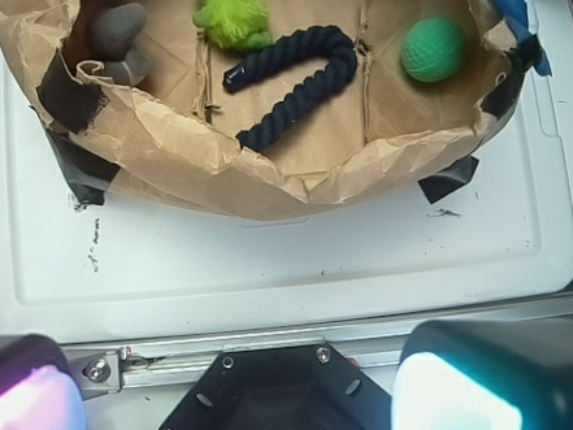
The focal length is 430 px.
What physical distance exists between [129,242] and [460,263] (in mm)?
219

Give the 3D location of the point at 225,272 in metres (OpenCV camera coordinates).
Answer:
(-0.039, 0.037, 0.279)

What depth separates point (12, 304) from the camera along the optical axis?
263 mm

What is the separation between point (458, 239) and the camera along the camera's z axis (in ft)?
0.972

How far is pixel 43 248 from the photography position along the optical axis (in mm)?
268

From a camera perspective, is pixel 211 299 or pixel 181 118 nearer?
pixel 181 118

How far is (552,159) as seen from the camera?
0.308 m

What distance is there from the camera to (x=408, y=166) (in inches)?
7.07

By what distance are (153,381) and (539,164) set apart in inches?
11.67

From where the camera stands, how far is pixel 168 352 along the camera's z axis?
0.270 m

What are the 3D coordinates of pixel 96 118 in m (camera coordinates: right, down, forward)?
(-0.079, -0.041, 0.171)

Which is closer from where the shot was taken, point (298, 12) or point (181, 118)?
point (181, 118)

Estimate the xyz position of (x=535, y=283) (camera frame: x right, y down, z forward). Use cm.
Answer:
(16.6, 4.6, 29.9)

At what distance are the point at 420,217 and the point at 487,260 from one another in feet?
0.173

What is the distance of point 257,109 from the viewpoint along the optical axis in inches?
11.19

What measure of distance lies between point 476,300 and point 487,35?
0.170m

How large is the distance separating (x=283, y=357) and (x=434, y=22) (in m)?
0.229

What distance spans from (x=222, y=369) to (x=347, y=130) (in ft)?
0.566

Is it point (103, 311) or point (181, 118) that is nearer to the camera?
point (181, 118)

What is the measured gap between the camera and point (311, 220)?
287 millimetres

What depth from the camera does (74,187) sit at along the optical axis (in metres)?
0.260
